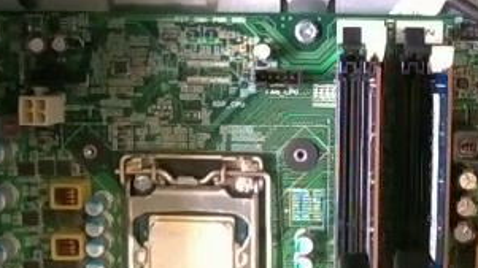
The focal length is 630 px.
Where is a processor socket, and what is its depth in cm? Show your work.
Pixel: (200, 230)
Opposite edges: (128, 247), (269, 240)
Apparent size = √((269 - 128)² + (247 - 240)²) = 141 px
Actual size ≈ 5.0 cm
Distance = focal length × actual size / apparent size = 630 × 5.0 / 141 = 22.3 cm
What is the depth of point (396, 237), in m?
0.210
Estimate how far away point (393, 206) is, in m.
0.209
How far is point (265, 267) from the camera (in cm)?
22.2
